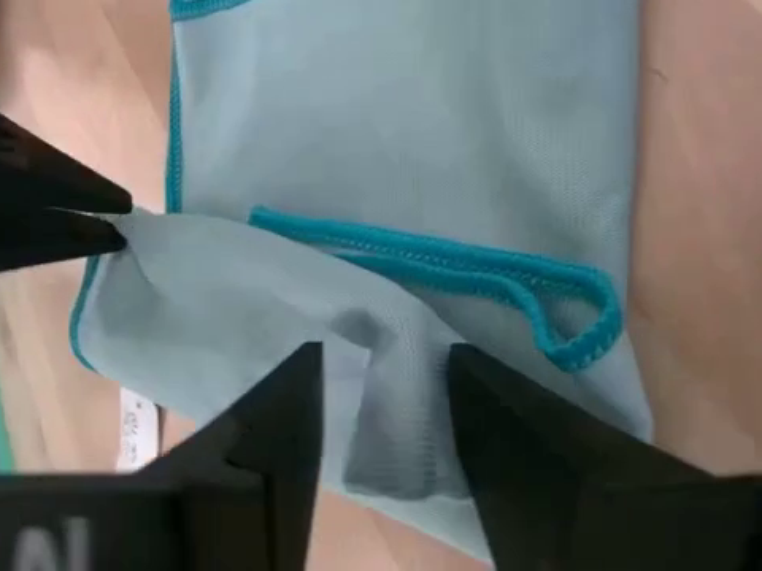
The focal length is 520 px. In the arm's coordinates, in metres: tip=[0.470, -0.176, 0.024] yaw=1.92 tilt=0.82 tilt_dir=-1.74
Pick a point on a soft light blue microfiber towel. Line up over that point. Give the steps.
Soft light blue microfiber towel: pixel (396, 222)
Where the gripper would land: (418, 370)
Offset right in the picture ≈ -0.015 m
Offset up in the picture ≈ 0.036 m
Picture right, in the arm's axes = (cos(yaw), sin(yaw)) = (cos(1.92), sin(1.92)) = (-0.342, 0.940)
Picture up, in the arm's axes = (-sin(yaw), cos(yaw)) = (-0.940, -0.342)
Move = offset right · picture right + offset up · picture up = -0.015 · (-0.342, 0.940) + 0.036 · (-0.940, -0.342) = (-0.029, -0.026) m
Target = tip + move = (0.470, -0.176) + (-0.029, -0.026) = (0.441, -0.202) m
Length of the move = √((-0.029)² + (-0.026)²) = 0.039 m
Lined up to begin with (within 0.02 m)? 0.039 ≥ 0.02, so no
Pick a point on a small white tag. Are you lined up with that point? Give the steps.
Small white tag: pixel (142, 425)
Where the gripper would land: (418, 370)
Offset right in the picture ≈ -0.173 m
Offset up in the picture ≈ -0.046 m
Picture right, in the arm's axes = (cos(yaw), sin(yaw)) = (cos(1.92), sin(1.92)) = (-0.342, 0.940)
Picture up, in the arm's axes = (-sin(yaw), cos(yaw)) = (-0.940, -0.342)
Move = offset right · picture right + offset up · picture up = -0.173 · (-0.342, 0.940) + (-0.046) · (-0.940, -0.342) = (0.102, -0.147) m
Target = tip + move = (0.470, -0.176) + (0.102, -0.147) = (0.572, -0.323) m
Length of the move = √(0.102² + (-0.147)²) = 0.179 m
Lined up (within 0.02 m)? 0.179 ≥ 0.02, so no
